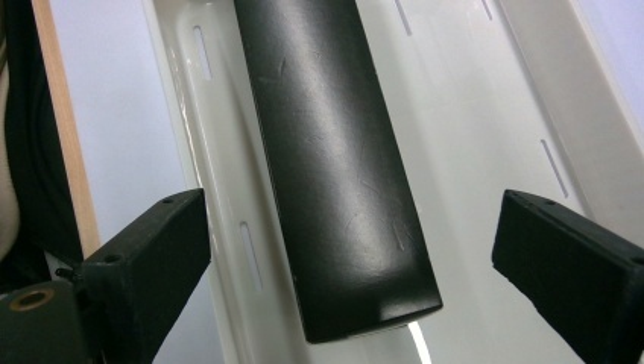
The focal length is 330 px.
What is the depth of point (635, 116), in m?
0.195
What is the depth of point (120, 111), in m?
0.173
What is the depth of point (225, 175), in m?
0.170
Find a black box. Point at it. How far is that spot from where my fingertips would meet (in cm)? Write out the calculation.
Where the fingertips would meet: pixel (347, 200), depth ≈ 11.2 cm
Black box: pixel (334, 166), depth ≈ 11.8 cm
Ahead = object depth - fingertip depth = 11.8 - 11.2 = 0.6 cm
Right of the fingertips ≈ -0.4 cm
Down from the fingertips ≈ -1.2 cm
Straight-line distance = √(ahead² + right² + down²) = √(0.6² + (-0.4)² + (-1.2)²) = 1.4 cm
